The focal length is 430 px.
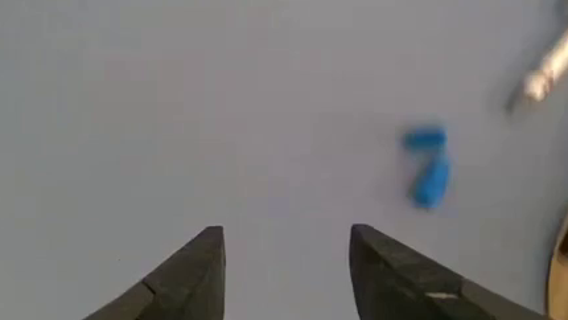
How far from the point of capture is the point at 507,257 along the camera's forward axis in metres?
0.204

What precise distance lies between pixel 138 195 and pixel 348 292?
10.0cm

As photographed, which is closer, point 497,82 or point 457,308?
point 457,308

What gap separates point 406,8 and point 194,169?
4.54 inches

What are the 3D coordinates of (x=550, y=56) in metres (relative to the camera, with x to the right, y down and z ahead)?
(0.118, -0.046, 0.204)

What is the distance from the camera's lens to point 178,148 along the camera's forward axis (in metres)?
0.177

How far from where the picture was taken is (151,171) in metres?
0.175

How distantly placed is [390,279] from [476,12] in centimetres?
16.0

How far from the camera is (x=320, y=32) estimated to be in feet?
0.618

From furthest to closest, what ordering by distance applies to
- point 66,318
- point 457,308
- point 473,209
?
point 473,209 > point 66,318 > point 457,308

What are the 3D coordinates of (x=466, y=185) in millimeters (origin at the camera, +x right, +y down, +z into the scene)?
(81, 12, 201)

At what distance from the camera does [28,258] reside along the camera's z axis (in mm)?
166

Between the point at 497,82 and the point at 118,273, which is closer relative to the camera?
the point at 118,273

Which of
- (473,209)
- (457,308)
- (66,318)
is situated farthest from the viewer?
(473,209)

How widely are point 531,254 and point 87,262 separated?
198 millimetres

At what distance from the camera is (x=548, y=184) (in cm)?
20.8

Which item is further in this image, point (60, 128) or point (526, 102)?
point (526, 102)

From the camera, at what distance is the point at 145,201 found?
175mm

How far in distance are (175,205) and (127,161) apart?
1.05 inches

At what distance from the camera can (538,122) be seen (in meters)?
0.207

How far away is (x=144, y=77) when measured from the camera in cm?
17.5

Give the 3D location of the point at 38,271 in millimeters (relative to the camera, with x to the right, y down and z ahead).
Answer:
(-101, 46, 167)

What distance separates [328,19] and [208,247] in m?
0.131
